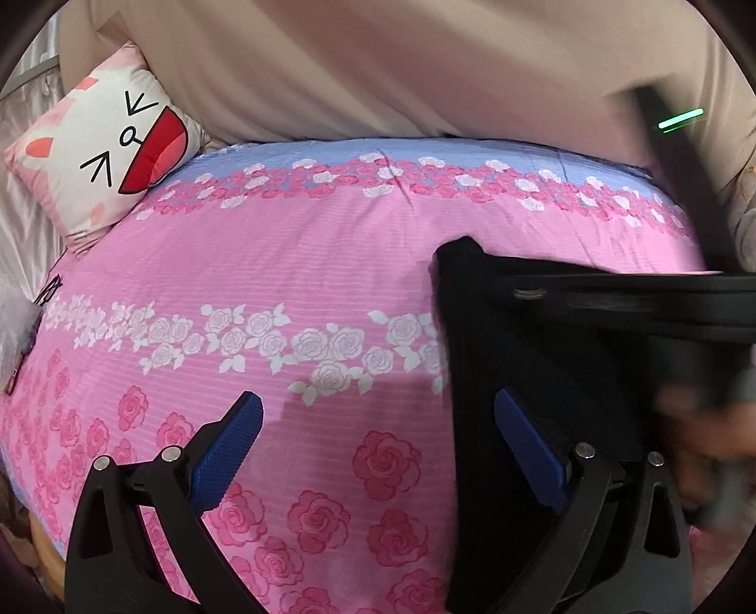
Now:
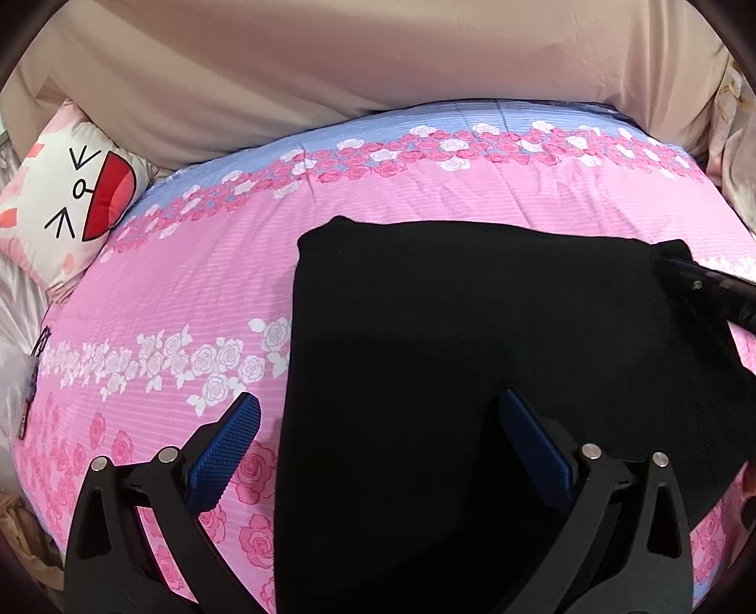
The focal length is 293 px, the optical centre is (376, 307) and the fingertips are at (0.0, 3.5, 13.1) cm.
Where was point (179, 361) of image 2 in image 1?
[272, 342]
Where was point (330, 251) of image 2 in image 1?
[469, 268]
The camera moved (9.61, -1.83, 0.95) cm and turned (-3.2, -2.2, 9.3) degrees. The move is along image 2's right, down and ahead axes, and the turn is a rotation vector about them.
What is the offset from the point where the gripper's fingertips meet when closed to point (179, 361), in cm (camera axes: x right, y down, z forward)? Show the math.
Same point in image 1: (272, 342)
Lens distortion: too large to triangulate
Depth: about 19.3 cm
Right of the camera: about -15.8 cm
Down from the camera: about 4.3 cm
From the fingertips = (right, down, depth) - fingertips = (-15.8, 4.3, 19.3) - (0.0, 3.5, 13.1) = (-15.8, 0.8, 6.2) cm
Between the fingers? no
